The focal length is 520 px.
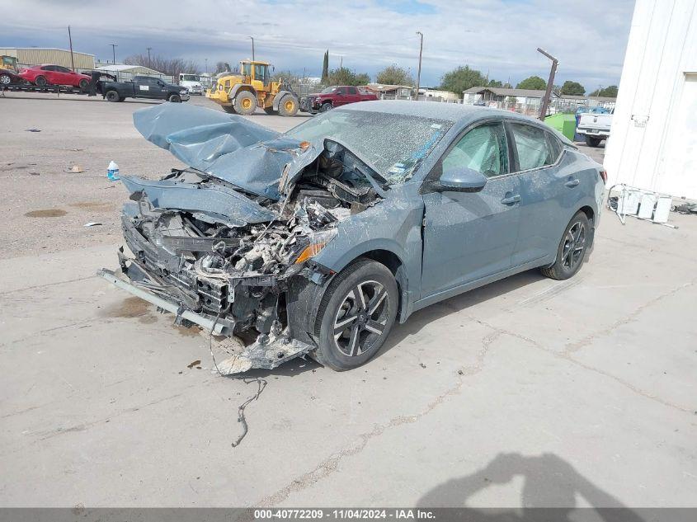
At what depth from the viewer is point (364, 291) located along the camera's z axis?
12.1 feet

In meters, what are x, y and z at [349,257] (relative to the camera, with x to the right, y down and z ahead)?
(0.01, -0.02, 3.37)

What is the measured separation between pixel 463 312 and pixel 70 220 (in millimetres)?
5227

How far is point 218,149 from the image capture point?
4.44 meters

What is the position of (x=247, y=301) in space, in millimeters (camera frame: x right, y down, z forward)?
(-634, 252, 3260)

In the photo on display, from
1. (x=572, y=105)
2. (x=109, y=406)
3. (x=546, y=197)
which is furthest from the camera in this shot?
(x=572, y=105)

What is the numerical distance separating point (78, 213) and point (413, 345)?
17.6 ft

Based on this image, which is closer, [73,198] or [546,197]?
[546,197]

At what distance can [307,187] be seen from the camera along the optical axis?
12.4 feet

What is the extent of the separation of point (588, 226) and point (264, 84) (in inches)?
1011

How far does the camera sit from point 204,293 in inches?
126

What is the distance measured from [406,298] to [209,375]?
1508 millimetres

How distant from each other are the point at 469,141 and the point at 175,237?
7.95ft

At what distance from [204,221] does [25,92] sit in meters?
40.8

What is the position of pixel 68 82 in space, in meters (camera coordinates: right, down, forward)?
(-17.92, -11.38, 33.34)

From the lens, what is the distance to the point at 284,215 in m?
3.53

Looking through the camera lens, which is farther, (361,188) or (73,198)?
(73,198)

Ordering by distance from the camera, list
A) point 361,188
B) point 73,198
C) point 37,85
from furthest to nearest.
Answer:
point 37,85 > point 73,198 > point 361,188

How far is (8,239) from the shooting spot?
235 inches

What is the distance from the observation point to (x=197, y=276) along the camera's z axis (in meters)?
3.17

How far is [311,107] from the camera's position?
105 ft

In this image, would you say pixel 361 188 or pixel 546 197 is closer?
pixel 361 188

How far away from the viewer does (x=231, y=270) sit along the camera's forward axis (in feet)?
10.3
